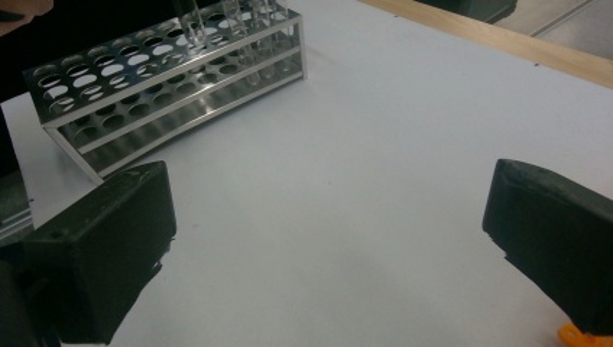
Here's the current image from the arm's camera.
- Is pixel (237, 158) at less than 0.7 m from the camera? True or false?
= True.
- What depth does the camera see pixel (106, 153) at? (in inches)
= 11.2
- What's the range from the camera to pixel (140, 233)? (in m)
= 0.073
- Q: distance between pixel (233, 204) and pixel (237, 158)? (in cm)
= 5.2
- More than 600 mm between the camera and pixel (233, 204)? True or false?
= False.
